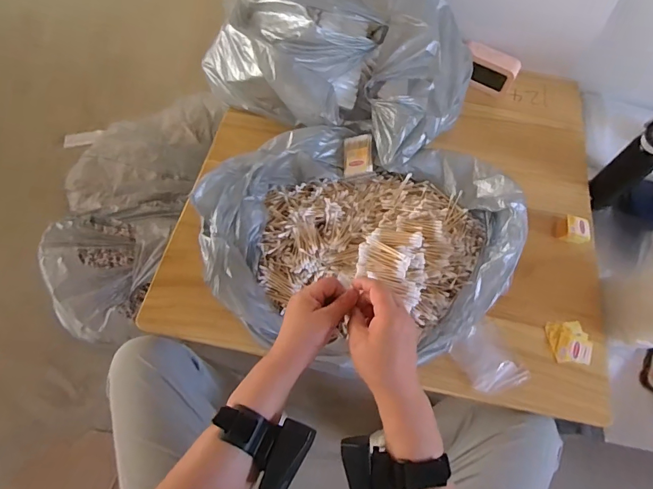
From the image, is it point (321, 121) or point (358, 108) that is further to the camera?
point (358, 108)

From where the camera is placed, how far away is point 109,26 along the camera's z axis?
1923 millimetres

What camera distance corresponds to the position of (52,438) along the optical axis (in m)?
1.138

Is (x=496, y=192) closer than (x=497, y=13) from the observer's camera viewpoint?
Yes

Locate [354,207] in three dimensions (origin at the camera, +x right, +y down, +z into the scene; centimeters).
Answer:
(4.9, -6.4, 71.2)

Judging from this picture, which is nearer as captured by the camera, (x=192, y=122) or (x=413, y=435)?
(x=413, y=435)

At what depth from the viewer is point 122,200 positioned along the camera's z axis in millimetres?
1245

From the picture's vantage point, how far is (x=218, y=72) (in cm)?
81.3

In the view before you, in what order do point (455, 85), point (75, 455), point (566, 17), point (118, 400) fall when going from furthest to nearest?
1. point (75, 455)
2. point (566, 17)
3. point (455, 85)
4. point (118, 400)

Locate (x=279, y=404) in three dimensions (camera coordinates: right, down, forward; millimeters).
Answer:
(-50, 171, 447)

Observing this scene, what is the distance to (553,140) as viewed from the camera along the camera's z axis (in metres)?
0.889

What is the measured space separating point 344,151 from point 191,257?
33.8cm

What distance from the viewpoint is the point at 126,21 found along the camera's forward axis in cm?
198.6

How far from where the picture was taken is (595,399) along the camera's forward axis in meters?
0.669

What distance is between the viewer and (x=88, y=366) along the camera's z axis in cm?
113.9

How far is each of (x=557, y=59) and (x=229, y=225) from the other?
864 mm

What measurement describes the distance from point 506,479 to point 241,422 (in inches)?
17.27

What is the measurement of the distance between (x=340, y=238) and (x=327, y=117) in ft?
0.737

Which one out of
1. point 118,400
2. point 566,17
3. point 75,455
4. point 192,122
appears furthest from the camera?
point 192,122

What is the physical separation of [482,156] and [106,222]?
0.977 m

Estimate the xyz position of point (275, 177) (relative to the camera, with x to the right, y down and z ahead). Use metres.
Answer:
(-0.093, -0.124, 0.754)

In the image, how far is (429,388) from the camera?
713mm

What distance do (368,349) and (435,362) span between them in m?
0.317
